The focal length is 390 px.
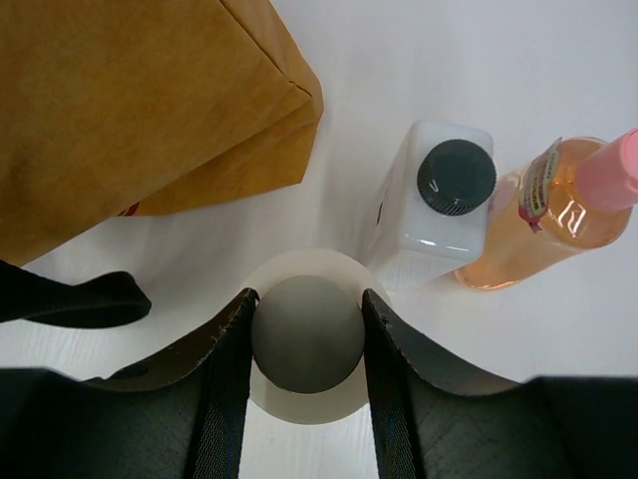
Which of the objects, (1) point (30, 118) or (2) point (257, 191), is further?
(2) point (257, 191)

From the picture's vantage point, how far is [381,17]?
16.15 inches

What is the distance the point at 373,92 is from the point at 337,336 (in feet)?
1.074

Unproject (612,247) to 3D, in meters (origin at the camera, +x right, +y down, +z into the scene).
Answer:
(0.277, 0.005, 0.364)

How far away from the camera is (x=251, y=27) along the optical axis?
7.45 inches

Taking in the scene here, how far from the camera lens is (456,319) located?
1.130 ft

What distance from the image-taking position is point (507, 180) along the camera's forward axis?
24.7cm

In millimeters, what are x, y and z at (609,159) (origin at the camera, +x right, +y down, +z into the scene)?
(126, -36, 168)

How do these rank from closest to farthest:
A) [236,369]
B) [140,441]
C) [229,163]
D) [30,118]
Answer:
[140,441], [236,369], [30,118], [229,163]

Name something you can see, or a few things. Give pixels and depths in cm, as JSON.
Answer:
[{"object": "jar", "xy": [304, 407], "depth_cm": 14.8}, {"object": "white bottle", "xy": [429, 225], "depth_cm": 19.2}, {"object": "orange bottle", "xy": [534, 225], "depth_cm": 20.7}]

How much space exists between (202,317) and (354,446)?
6.55 inches

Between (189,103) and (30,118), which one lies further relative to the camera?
(189,103)

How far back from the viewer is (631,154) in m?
0.161

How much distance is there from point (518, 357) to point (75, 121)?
361 mm

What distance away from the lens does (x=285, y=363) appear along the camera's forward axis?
12.0 centimetres

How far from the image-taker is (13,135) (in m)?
0.140

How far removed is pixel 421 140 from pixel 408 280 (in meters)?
0.114

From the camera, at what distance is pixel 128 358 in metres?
0.328
